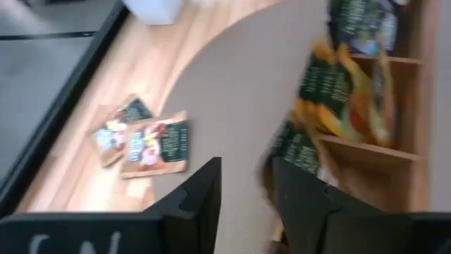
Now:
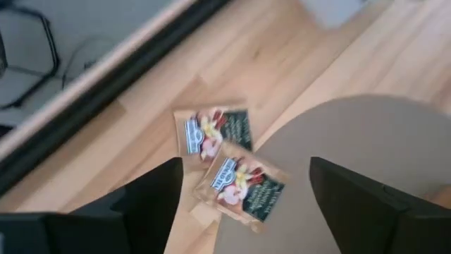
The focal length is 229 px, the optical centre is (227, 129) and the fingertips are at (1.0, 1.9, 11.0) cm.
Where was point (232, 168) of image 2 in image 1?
[140, 138]
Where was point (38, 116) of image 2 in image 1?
out of view
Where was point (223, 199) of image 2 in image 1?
[144, 165]
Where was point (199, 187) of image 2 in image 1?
[123, 169]
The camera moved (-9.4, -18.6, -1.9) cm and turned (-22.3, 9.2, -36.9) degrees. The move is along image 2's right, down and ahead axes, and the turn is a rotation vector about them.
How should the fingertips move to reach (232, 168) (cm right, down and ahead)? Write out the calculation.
In image 1: (140, 138)
Lens distortion: small
Without the rotation = (140, 138) rotated by (22.3, -9.2, 36.9) degrees = (130, -32)
Shift in y = -32 − 168 = -200 px
Pixels from centre = -32 − 129 = -161 px
Depth = (focal length × move down − pixels from centre × move ahead) / shift = (229 × (-18.6) − (-161) × (-1.9)) / (-200) = (-4259.4 − 305.9) / (-200) = -4565.3 / (-200) = 22.8 cm
Right of the camera = (x − centre x) × depth / focal length = (232 − 227) × 22.8 / 229 = 0.5 cm
Down from the camera = (y − centre y) × depth / focal length = (168 − 129) × 22.8 / 229 = 3.9 cm
Offset = (right, down, depth) − fingertips = (0.5, 3.9, 22.8) − (1.0, 1.9, 11.0) = (-0.5, 2.0, 11.8) cm
Between the fingers? no
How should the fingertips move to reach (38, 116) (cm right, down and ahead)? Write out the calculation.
In image 1: out of view, so can't triangulate
Depth ≈ 21.0 cm
Right of the camera ≈ -17.6 cm
Down from the camera ≈ -1.1 cm
Offset = (right, down, depth) − fingertips = (-17.6, -1.1, 21.0) − (1.0, 1.9, 11.0) = (-18.6, -3.0, 10.0) cm
Between the fingers? no
